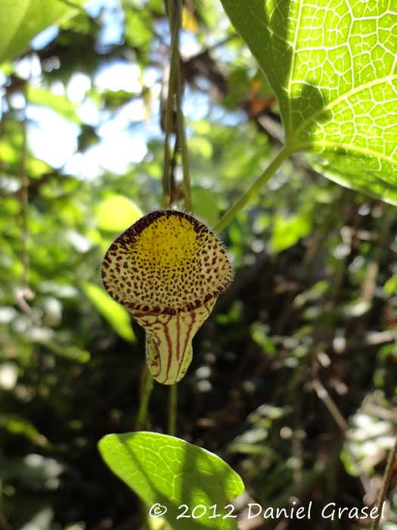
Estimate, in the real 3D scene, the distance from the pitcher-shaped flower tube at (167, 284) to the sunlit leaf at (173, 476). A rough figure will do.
About 5 centimeters.

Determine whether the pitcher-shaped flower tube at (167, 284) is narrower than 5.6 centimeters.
Yep.

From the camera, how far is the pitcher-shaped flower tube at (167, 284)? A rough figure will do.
About 15 centimeters.

